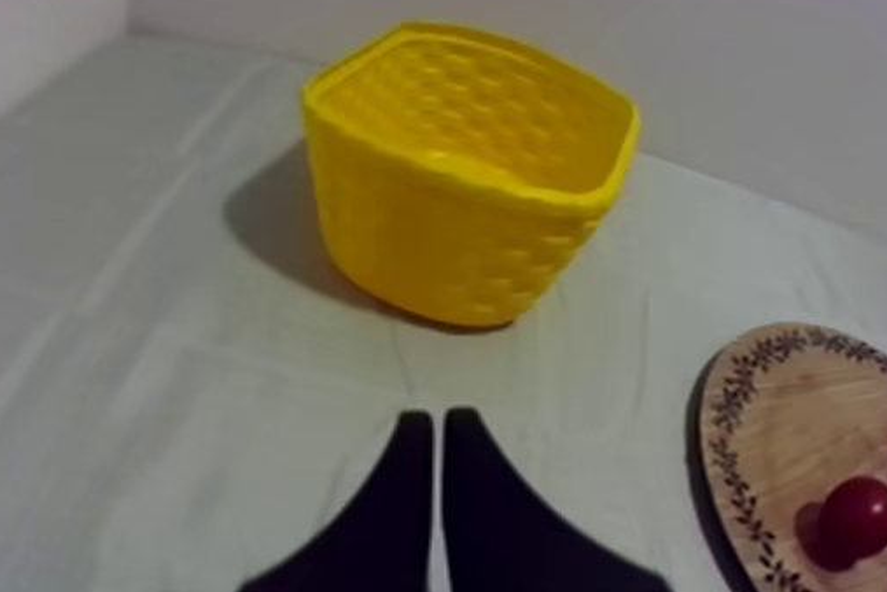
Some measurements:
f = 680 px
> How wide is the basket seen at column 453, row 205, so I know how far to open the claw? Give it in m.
That'd be about 0.184 meters.
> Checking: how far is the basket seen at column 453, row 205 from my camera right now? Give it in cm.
It's about 35.5 centimeters away.
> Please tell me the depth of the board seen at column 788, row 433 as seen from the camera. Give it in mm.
407 millimeters, roughly.
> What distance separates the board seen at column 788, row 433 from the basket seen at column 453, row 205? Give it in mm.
~273 millimeters
